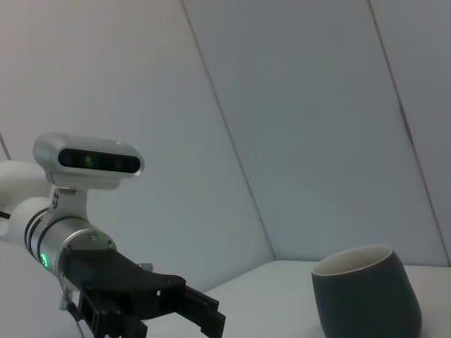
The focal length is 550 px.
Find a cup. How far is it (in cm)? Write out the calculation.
Position in the image: (371, 316)
Edge pixels: (321, 318), (411, 288)
Span in pixels = sqrt((411 - 321)^2 + (318 - 288)^2) = 95 px
Real span ≈ 8.7 cm
Distance = focal length * real span / span in pixels = 550 * 8.7 / 95 = 50.4 cm
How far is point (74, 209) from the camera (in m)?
0.538
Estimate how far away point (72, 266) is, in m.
0.482
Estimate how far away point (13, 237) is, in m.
0.554
